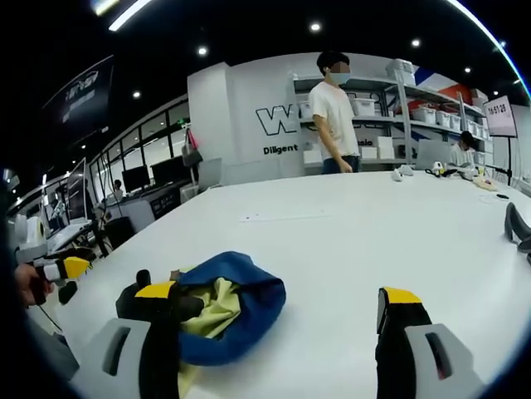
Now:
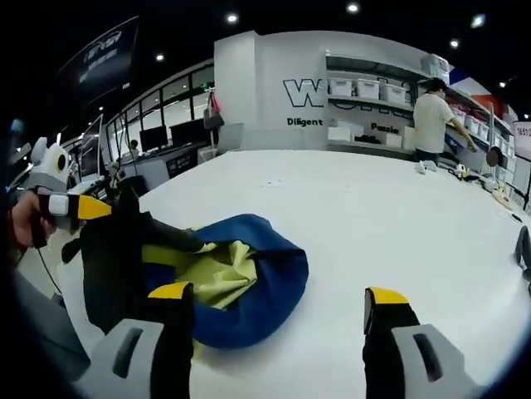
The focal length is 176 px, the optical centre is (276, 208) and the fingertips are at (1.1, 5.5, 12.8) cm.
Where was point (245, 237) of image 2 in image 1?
[227, 273]
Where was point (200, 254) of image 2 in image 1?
[189, 293]
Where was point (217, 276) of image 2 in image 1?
[205, 311]
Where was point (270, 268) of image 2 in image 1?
[252, 300]
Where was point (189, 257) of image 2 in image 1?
[180, 295]
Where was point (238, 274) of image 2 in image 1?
[222, 308]
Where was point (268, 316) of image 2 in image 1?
[251, 341]
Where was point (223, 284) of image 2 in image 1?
[211, 317]
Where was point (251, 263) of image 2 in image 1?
[235, 296]
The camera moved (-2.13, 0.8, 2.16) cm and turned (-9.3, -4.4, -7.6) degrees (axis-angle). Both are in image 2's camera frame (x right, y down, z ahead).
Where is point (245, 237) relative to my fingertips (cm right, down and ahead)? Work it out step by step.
Same point in image 1: (227, 273)
Lens distortion: small
With the camera's turn undone = (227, 273) rotated by (9.3, 4.4, 7.6) degrees = (237, 236)
Parallax in x = 237 - 245 = -8 px, too small to triangulate
Depth by eye ≈ 23.1 cm
Right of the camera ≈ -4.2 cm
Down from the camera ≈ 3.9 cm
From the fingertips = (right, down, depth) - fingertips = (-4.2, 3.9, 23.1) - (1.1, 5.5, 12.8) = (-5.3, -1.6, 10.3) cm
Between the fingers? no
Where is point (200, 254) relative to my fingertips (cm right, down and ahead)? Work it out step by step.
Same point in image 1: (189, 293)
Lens distortion: too large to triangulate
Depth by eye ≈ 21.7 cm
Right of the camera ≈ -10.4 cm
Down from the camera ≈ 6.3 cm
From the fingertips = (right, down, depth) - fingertips = (-10.4, 6.3, 21.7) - (1.1, 5.5, 12.8) = (-11.5, 0.8, 8.9) cm
Between the fingers? no
